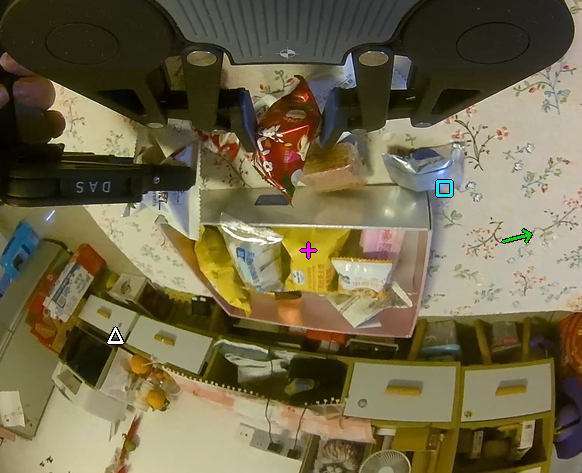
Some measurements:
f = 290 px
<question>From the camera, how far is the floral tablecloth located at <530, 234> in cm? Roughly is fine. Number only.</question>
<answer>22</answer>
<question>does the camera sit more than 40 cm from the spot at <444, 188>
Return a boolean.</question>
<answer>false</answer>
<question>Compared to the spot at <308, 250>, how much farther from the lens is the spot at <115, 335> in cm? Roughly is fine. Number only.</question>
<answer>97</answer>
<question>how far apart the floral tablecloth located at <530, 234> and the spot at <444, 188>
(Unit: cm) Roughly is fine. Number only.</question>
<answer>11</answer>
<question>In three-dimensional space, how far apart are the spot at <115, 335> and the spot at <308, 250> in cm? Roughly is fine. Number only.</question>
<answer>140</answer>
